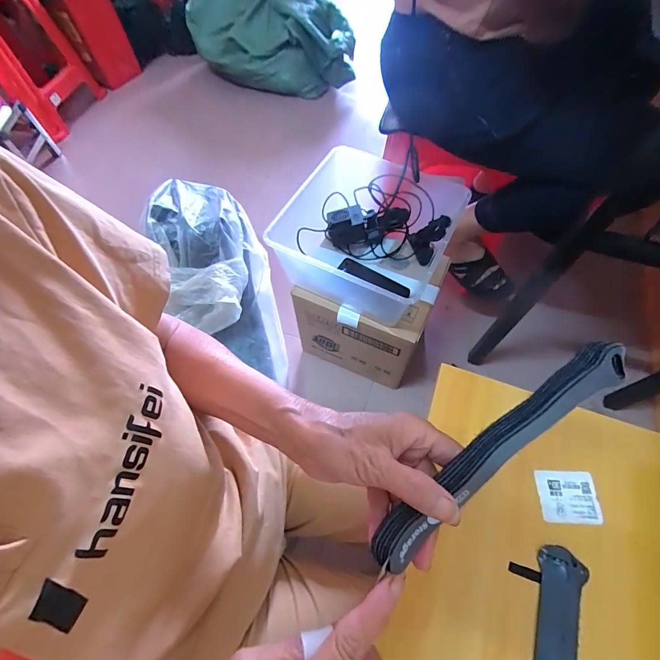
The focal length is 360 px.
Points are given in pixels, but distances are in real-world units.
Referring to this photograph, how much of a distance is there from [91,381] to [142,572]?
11.9 centimetres

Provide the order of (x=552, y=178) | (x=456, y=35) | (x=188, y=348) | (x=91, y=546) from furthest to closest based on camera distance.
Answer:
(x=552, y=178) → (x=456, y=35) → (x=188, y=348) → (x=91, y=546)

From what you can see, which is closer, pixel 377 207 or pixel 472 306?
pixel 377 207

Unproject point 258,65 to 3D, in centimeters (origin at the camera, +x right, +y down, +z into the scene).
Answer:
(-30.5, -113.5, 152.8)

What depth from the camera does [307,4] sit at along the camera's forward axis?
1.458 m

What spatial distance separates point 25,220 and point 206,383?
17.3 centimetres

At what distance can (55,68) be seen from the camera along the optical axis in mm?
1558

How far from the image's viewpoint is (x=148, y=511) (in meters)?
0.218

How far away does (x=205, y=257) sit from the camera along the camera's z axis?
0.898 metres

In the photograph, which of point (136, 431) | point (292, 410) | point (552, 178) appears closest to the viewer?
point (136, 431)

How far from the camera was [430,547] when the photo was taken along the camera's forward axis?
218 millimetres

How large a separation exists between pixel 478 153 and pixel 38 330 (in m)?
0.704

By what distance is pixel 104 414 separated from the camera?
200 millimetres

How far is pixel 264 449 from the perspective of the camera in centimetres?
41.9

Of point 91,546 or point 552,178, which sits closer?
point 91,546

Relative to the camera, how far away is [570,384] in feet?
0.718

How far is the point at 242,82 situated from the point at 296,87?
0.330m

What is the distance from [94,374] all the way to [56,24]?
2.103 m

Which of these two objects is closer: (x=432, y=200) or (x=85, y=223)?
(x=85, y=223)

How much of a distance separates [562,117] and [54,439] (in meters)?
0.696

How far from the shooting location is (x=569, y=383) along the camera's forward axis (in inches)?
8.61

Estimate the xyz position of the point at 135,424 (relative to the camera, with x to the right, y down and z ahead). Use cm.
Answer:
(-11.8, 5.7, 21.6)

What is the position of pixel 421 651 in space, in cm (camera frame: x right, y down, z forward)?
(8.5, 29.7, 32.9)
